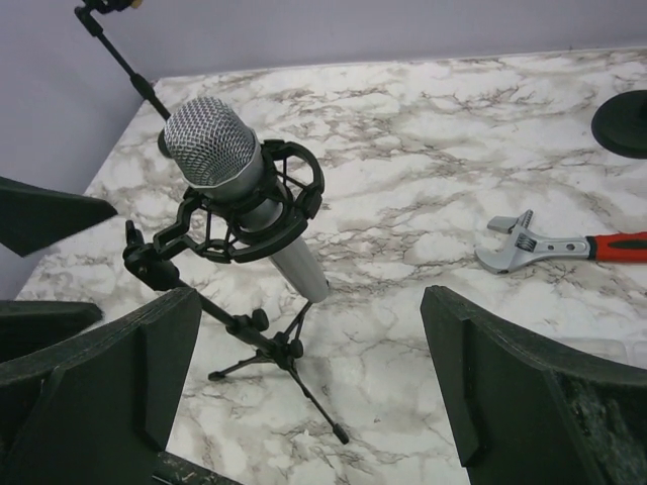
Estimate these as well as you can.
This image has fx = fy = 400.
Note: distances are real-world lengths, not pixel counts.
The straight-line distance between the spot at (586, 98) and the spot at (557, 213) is 205 mm.
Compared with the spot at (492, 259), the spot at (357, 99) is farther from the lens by 228 mm.
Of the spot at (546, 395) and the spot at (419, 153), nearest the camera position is the spot at (546, 395).
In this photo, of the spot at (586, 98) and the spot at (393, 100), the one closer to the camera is the spot at (586, 98).
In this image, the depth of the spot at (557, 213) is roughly 496 mm.
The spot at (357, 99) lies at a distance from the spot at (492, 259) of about 387 mm.
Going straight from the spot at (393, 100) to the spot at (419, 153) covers 132 mm.
